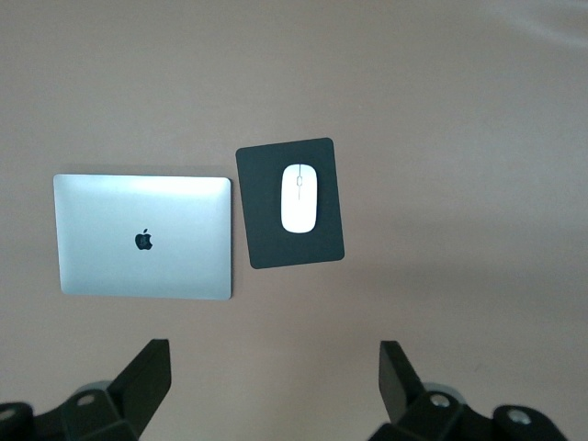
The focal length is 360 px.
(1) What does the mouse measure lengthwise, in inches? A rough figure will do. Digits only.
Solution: 4
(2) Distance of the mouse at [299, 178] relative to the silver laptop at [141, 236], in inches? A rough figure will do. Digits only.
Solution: 11
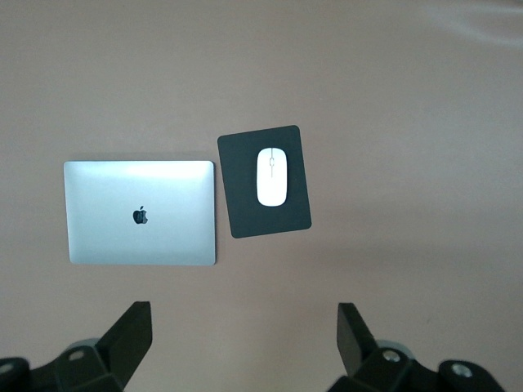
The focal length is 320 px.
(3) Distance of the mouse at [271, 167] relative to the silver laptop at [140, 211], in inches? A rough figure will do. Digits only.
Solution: 11
